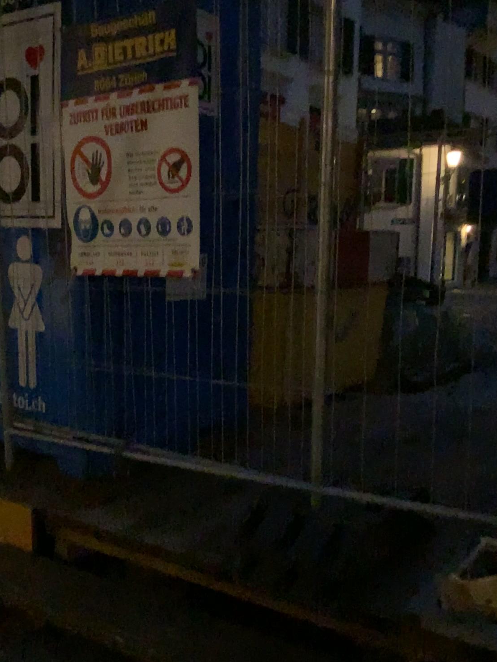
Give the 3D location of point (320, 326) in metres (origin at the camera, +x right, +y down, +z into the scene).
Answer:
(0.21, -0.01, 2.11)

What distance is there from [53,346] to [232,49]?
1536 millimetres

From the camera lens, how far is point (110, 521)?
8.66ft

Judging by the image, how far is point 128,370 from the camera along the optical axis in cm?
269

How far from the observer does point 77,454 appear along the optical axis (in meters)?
2.92

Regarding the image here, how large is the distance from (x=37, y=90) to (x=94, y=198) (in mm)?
606

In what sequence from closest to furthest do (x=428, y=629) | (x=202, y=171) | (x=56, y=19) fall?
(x=428, y=629) < (x=56, y=19) < (x=202, y=171)

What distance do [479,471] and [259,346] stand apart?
137 cm

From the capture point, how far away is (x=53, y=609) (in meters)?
2.35

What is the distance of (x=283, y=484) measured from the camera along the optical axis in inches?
86.6

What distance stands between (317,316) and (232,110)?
165 cm

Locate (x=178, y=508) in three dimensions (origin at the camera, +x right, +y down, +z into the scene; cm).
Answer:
(-27, 68, 272)

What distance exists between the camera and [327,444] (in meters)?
2.18

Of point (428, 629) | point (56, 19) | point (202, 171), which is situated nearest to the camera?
point (428, 629)

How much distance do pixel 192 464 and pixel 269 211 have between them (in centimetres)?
85

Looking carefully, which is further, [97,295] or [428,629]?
[97,295]

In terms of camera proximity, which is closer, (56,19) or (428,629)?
(428,629)

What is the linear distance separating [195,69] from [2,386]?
1623 mm

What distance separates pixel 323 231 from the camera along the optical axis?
6.83 feet

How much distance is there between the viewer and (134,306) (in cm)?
271

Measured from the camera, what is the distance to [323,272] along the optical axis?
210 centimetres

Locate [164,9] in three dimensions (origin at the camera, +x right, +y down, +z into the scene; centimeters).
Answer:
(-26, -102, 230)
